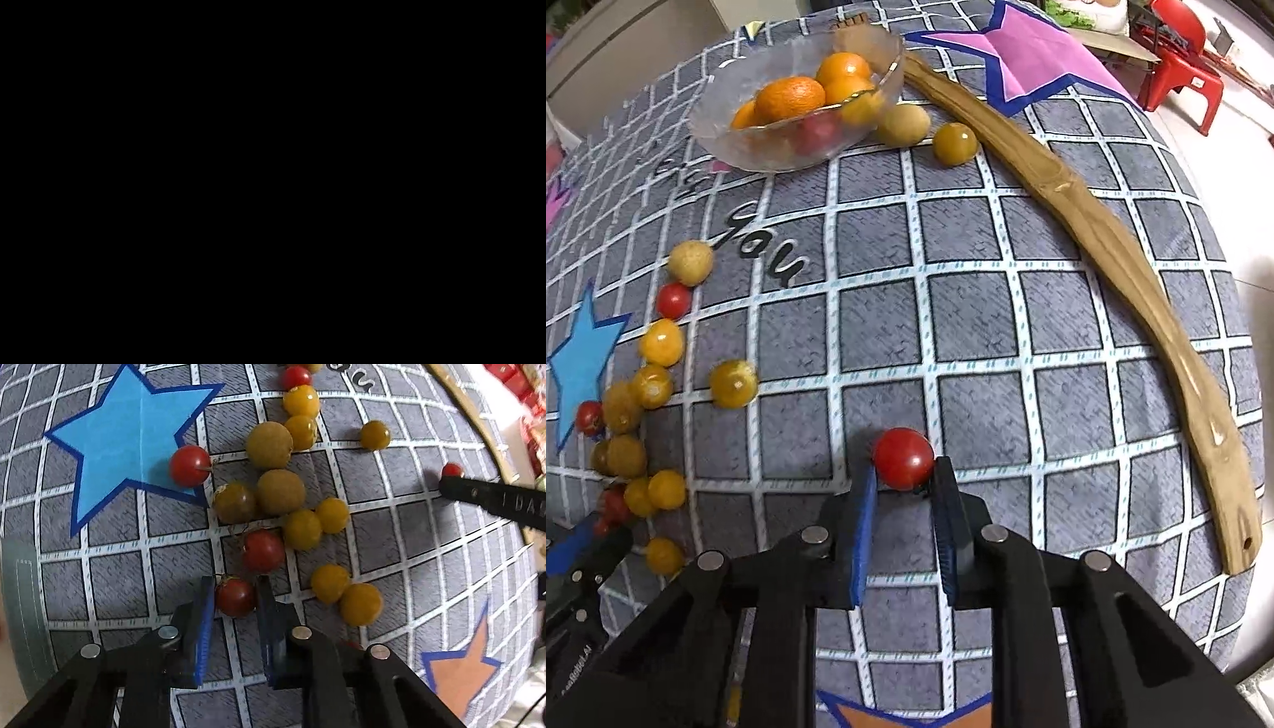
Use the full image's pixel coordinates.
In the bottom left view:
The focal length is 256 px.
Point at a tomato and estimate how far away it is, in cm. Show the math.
Pixel: (235, 596)
Edges: (235, 576), (235, 618)
Apparent span = 618 - 576 = 42 px
Actual span ≈ 2.0 cm
Depth = focal length × actual span / apparent span = 256 × 2.0 / 42 = 12.2 cm
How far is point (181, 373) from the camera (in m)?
0.159
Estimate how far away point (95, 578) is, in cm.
12.7
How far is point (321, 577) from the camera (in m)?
0.122
